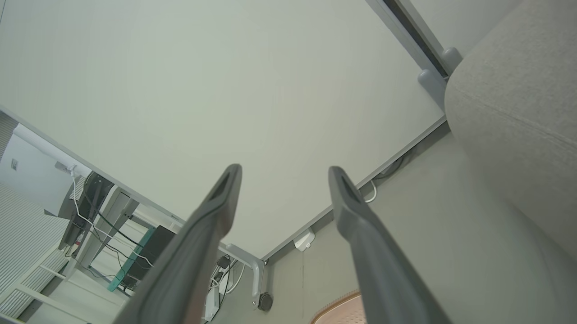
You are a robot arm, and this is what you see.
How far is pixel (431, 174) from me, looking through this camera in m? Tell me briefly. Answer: Estimated at 0.668 m.
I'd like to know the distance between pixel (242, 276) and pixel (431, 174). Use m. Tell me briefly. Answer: It comes to 1.069 m.
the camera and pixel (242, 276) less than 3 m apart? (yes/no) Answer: Yes.
